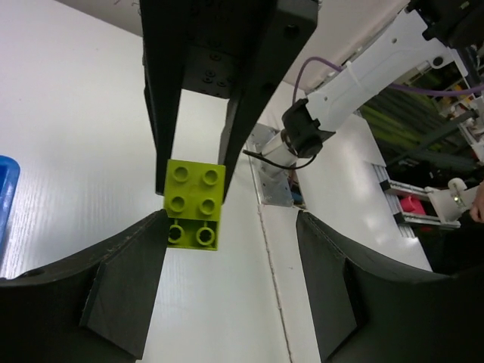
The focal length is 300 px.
In the picture, is moving to the blue tray at (9,166) from the centre a move towards or away from the left edge?
A. towards B. away from

A. towards

Should a person facing the camera turn right to look at the blue tray at (9,166)?
A. yes B. no

A. yes

